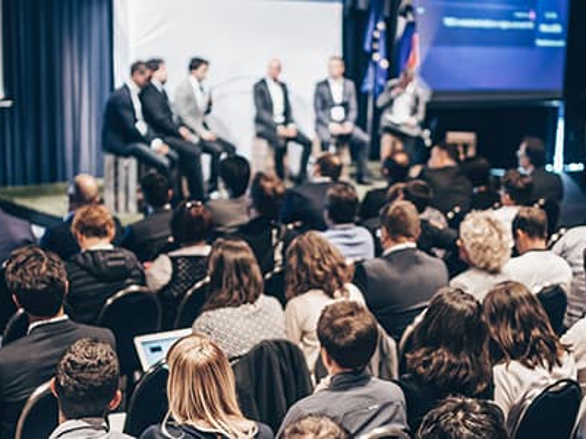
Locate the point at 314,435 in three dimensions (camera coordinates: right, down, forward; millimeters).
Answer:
(44, 447, 2222)

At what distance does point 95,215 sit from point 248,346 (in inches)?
46.1

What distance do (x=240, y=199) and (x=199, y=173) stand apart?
283 centimetres

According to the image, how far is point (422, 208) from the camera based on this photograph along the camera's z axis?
6311 millimetres

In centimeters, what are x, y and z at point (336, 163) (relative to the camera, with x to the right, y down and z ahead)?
(30, -39, 734)

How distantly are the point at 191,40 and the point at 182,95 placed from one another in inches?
40.4

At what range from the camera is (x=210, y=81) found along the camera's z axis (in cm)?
1072

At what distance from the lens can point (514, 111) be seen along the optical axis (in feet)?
43.6

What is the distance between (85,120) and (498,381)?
7.84 m

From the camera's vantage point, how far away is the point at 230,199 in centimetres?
657

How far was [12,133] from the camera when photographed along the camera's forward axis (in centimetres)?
1037

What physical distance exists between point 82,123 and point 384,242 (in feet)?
21.0

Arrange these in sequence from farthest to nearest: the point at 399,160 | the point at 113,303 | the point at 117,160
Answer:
the point at 117,160, the point at 399,160, the point at 113,303

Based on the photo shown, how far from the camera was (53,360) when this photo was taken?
12.0 feet

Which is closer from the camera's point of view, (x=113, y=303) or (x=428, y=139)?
(x=113, y=303)

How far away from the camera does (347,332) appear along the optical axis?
10.5ft

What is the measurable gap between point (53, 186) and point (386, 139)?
3401mm

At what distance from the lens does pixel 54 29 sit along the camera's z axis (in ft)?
33.9

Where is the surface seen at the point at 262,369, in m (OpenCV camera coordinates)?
(-0.10, 0.52, 3.72)

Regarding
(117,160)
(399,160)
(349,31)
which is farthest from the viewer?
(349,31)

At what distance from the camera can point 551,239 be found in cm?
616

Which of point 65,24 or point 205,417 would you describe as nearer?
point 205,417

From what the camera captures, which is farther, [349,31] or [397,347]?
[349,31]
